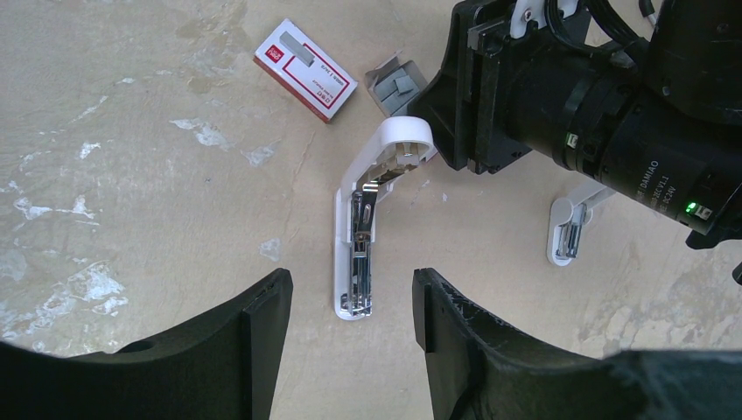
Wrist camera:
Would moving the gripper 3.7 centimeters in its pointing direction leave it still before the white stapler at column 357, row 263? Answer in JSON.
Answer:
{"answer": true}
